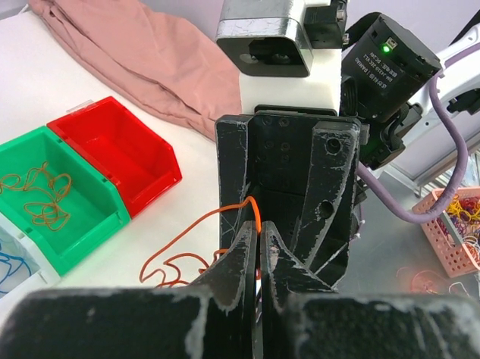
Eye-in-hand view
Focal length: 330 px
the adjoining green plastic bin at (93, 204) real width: 12.1 cm
